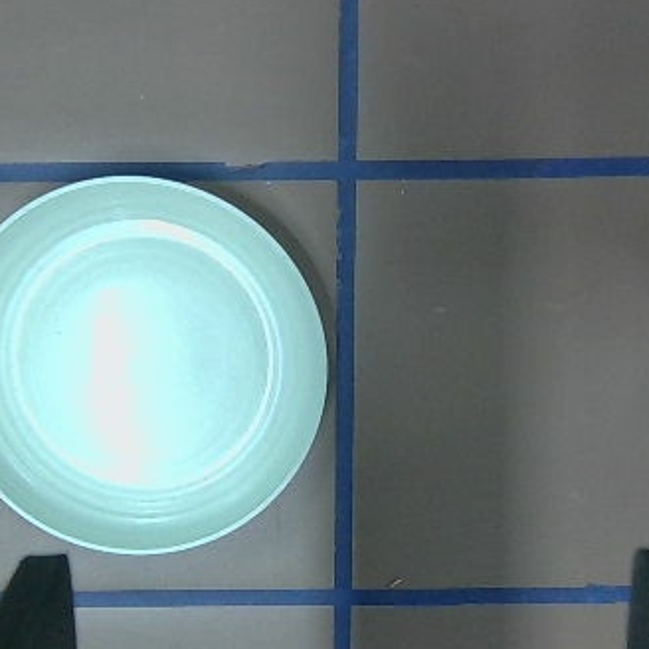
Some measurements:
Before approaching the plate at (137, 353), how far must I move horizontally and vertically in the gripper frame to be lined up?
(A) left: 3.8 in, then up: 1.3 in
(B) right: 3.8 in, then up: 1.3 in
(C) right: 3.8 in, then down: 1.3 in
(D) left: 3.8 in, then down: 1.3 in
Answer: (D) left: 3.8 in, then down: 1.3 in
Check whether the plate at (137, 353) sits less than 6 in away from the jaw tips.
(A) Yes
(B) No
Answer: (B) No
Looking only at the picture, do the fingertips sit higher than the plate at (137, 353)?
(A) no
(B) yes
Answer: (A) no
